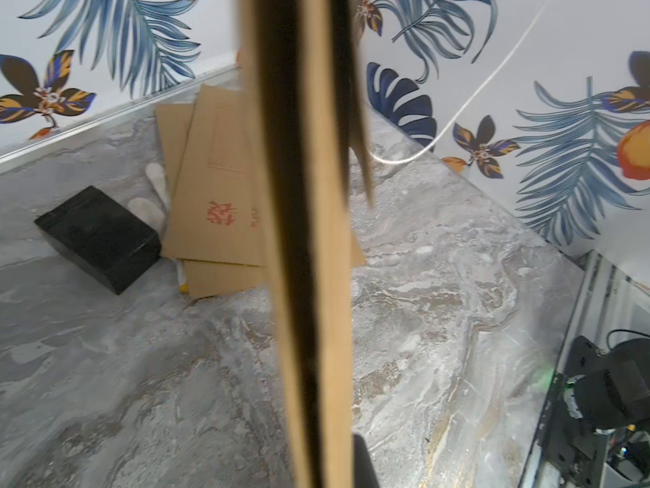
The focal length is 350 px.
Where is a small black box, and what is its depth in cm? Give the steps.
Pixel: (90, 227)
Edge pixels: (59, 205), (144, 270)
Span in pixels = √((144 - 59)² + (270 - 205)²) = 107 px
Actual span ≈ 11.5 cm
Depth = focal length × actual span / span in pixels = 350 × 11.5 / 107 = 37.6 cm
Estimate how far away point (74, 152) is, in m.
0.470
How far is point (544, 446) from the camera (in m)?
0.430
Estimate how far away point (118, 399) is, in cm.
34.1
